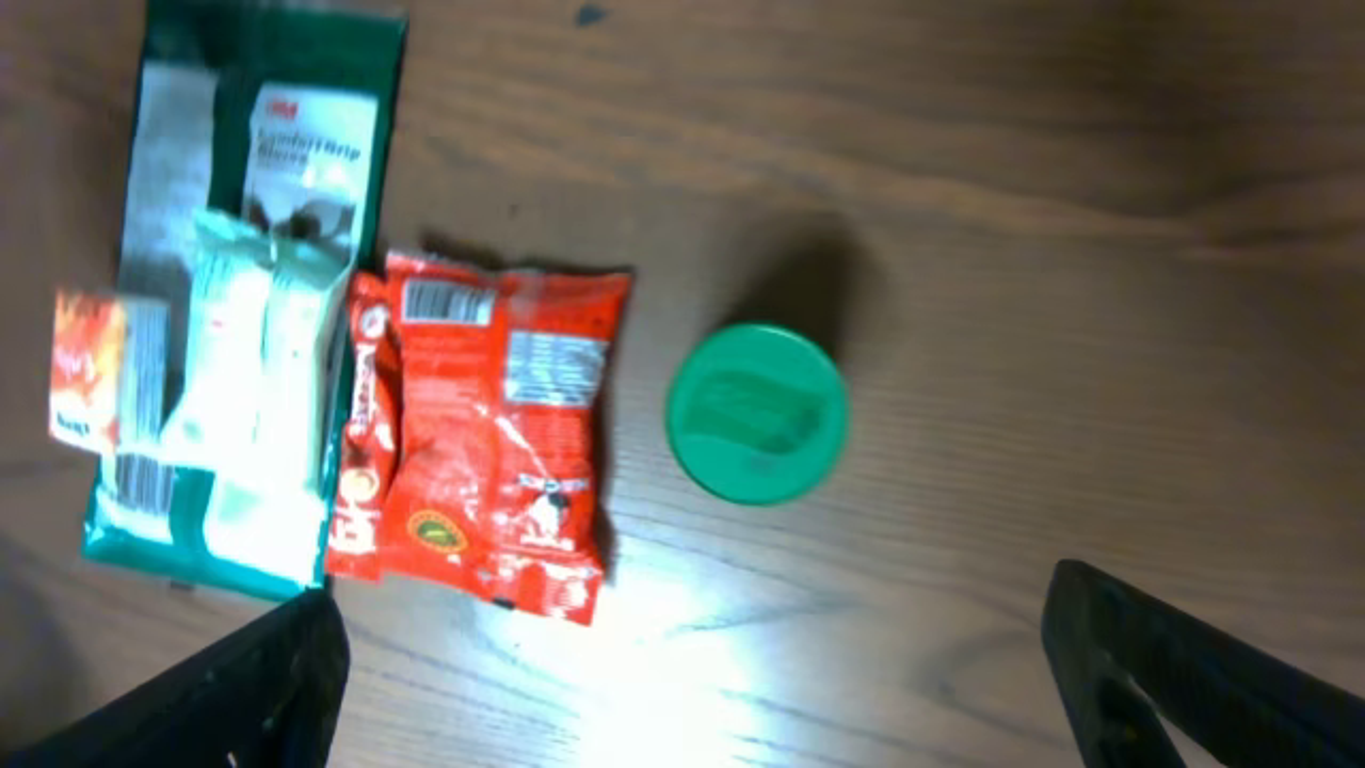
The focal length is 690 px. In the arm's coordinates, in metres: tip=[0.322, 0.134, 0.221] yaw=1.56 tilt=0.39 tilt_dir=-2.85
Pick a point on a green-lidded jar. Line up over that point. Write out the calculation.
Green-lidded jar: pixel (756, 419)
Spot straight below the gripper: (730, 455)
Offset right in the image ≈ 0.009 m
Offset up in the image ≈ 0.013 m
Image right, in the arm's axes = (cos(yaw), sin(yaw)) = (cos(1.56), sin(1.56)) = (0.011, 1.000)
Image up, in the arm's axes = (-sin(yaw), cos(yaw)) = (-1.000, 0.011)
Move = offset right × image right + offset up × image up = 0.009 × (0.011, 1.000) + 0.013 × (-1.000, 0.011) = (-0.013, 0.009) m
Target = tip + move = (0.322, 0.134) + (-0.013, 0.009) = (0.309, 0.143) m
Length of the move = √((-0.013)² + 0.009²) = 0.016 m
Already lined up (within 0.02 m)? 0.016 < 0.02, so yes
